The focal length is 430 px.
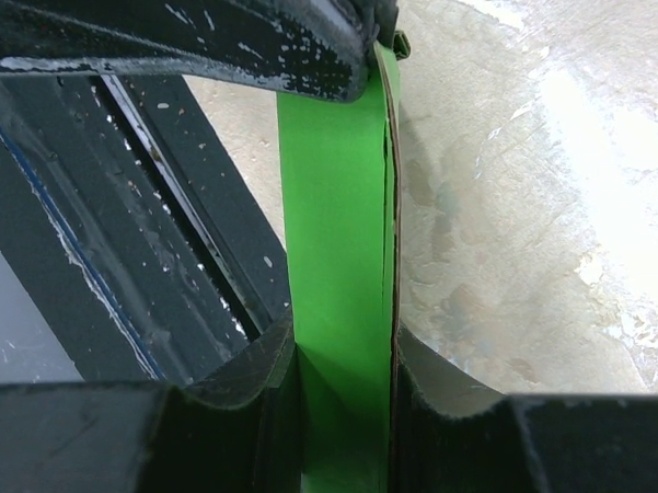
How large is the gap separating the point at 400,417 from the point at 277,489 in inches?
1.01

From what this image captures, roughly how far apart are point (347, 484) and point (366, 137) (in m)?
0.084

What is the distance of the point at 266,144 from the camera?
18.7cm

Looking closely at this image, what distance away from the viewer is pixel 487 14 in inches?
5.85

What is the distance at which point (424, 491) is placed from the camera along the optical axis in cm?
6.4

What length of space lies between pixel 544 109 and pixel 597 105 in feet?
0.055

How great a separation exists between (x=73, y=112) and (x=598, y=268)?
0.791ft

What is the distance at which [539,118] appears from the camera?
0.151 m

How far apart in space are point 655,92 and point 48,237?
0.903ft

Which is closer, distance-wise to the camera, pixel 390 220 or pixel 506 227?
pixel 390 220

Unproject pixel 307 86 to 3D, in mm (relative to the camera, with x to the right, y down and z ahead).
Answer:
(-3, -24, 65)

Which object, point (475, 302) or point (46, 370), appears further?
point (46, 370)

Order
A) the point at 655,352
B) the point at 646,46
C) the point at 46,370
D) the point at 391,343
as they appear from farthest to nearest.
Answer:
the point at 46,370 → the point at 655,352 → the point at 646,46 → the point at 391,343

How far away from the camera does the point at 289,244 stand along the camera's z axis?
0.093m

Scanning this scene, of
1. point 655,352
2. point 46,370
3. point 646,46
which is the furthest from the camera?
point 46,370

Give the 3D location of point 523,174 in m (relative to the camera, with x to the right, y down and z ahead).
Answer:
(0.072, -0.027, 0.157)

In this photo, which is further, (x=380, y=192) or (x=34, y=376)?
(x=34, y=376)

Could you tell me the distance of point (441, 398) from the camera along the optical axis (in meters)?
0.067

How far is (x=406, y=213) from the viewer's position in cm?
17.5

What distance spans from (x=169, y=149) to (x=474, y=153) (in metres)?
0.141

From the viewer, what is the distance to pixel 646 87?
0.138 meters

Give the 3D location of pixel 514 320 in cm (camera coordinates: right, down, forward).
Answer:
(7.5, 3.0, 17.1)

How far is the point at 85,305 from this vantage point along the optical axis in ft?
0.768
